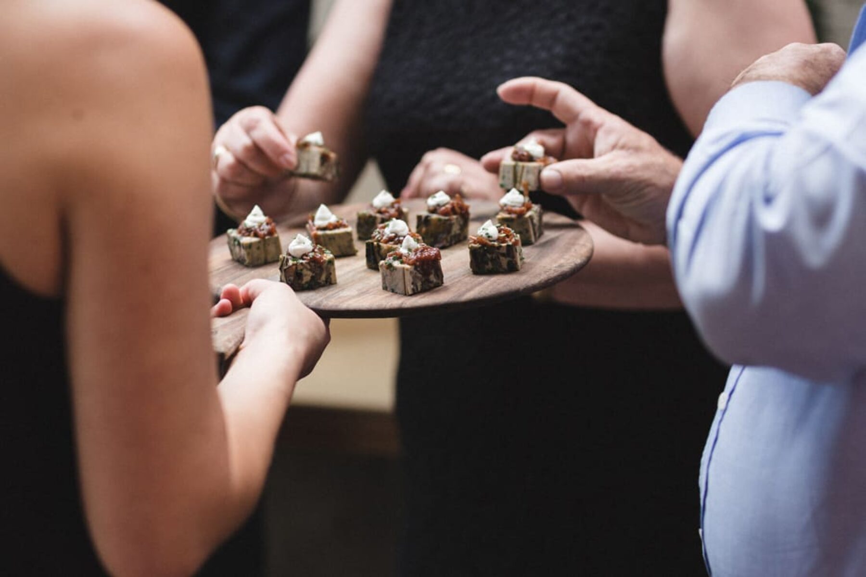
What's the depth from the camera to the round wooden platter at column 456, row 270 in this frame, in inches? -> 48.3 inches.
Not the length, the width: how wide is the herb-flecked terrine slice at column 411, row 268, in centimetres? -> 4.8 centimetres.
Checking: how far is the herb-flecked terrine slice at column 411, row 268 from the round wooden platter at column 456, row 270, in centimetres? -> 9.4 centimetres.
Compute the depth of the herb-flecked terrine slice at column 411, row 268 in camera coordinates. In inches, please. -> 45.0 inches.
